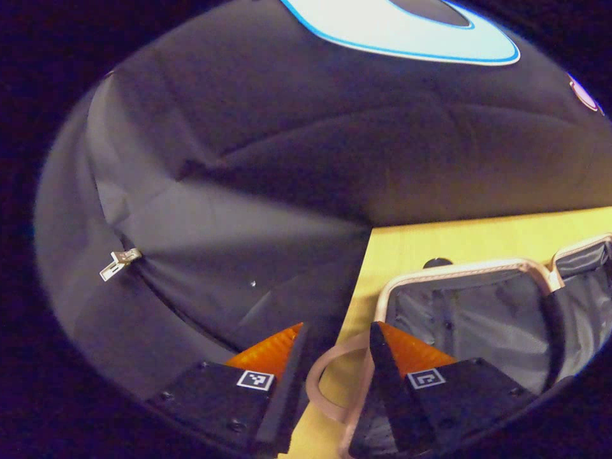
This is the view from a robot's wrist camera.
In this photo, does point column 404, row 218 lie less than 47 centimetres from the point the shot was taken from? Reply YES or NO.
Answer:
YES
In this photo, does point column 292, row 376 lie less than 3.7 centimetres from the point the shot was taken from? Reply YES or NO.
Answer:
NO
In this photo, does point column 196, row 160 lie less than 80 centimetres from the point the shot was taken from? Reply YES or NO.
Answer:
YES
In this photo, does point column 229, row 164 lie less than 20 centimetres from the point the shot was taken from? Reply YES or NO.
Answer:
NO
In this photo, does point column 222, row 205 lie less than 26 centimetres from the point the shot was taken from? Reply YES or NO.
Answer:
NO
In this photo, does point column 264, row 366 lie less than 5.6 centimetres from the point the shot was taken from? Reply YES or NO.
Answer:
NO
